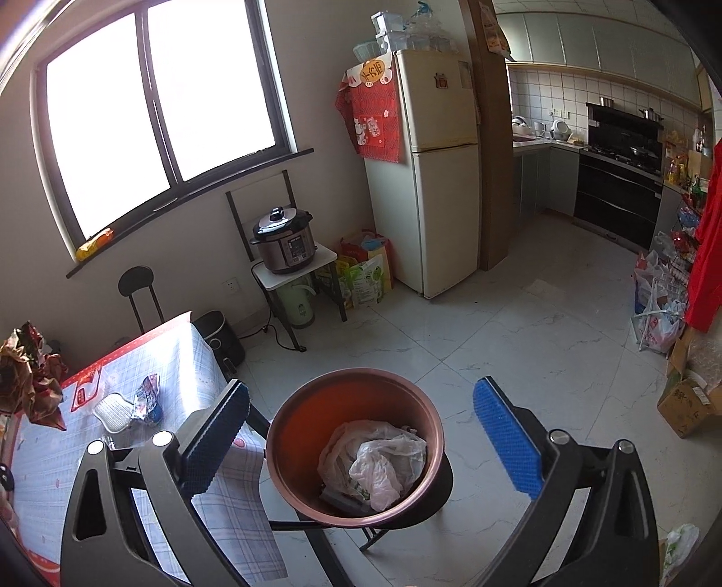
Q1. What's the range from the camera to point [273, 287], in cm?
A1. 124.6 cm

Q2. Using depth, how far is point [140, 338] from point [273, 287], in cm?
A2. 70.6 cm

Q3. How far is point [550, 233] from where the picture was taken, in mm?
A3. 2051 mm

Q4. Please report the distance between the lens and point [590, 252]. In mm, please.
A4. 1735 mm

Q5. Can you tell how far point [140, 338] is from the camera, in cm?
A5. 59.5 cm

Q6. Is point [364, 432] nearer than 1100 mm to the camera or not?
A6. Yep

